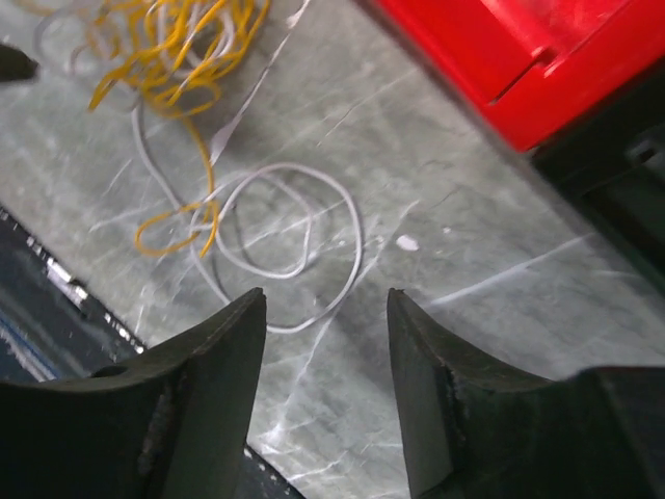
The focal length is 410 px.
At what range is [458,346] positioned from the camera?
9.2cm

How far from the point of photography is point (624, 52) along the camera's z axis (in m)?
0.075

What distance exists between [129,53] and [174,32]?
0.027m

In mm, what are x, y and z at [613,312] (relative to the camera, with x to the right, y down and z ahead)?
(93, 22, 138)

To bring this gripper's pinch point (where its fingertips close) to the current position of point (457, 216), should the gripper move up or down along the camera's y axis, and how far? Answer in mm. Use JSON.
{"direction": "up", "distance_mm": 30}

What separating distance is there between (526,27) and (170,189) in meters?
0.154

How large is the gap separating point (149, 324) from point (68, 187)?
80mm

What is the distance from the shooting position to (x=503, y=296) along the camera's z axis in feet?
0.488

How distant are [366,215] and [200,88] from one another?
0.087 metres

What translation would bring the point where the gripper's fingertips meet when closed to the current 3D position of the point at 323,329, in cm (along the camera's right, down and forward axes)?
(-0.2, 1.7, 2.7)

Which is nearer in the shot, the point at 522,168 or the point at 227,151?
the point at 522,168

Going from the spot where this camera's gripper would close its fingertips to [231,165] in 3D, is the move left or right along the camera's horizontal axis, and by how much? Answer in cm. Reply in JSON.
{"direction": "left", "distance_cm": 4.1}

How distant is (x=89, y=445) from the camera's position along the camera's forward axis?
5.1cm

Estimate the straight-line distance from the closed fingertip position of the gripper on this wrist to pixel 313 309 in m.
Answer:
0.028

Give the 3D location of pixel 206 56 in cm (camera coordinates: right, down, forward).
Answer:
(-5.4, -7.7, 16.3)

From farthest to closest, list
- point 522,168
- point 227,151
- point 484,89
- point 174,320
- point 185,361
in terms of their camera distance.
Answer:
point 174,320, point 227,151, point 522,168, point 484,89, point 185,361

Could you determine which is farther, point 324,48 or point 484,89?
point 324,48

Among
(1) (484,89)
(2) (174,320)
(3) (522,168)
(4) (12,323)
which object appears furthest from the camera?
(4) (12,323)

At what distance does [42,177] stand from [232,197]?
114 millimetres

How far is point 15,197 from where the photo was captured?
0.717 ft

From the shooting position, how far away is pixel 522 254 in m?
0.143

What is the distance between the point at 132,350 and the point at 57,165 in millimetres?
102

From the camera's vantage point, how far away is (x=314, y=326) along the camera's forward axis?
17.7 centimetres

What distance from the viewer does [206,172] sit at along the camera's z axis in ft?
0.579

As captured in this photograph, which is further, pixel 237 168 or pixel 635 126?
pixel 237 168

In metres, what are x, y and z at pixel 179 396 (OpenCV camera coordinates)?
(-0.028, 0.025, 0.069)

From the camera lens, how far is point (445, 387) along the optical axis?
65mm
